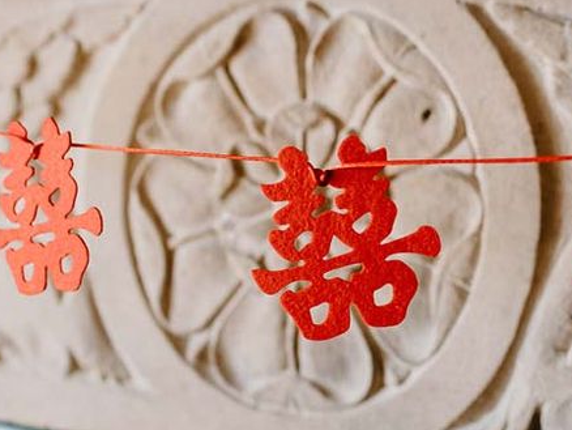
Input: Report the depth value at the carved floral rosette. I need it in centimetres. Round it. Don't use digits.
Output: Eighty-seven centimetres
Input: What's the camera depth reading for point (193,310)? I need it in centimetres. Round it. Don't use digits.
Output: Eighty-eight centimetres
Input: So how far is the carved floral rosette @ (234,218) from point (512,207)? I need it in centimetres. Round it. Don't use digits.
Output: Fifteen centimetres
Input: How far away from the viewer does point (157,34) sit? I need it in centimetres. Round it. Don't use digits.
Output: Eighty-eight centimetres
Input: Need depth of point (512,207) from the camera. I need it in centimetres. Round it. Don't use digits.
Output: Eighty-one centimetres
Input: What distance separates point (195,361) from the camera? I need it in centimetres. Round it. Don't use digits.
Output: Eighty-eight centimetres
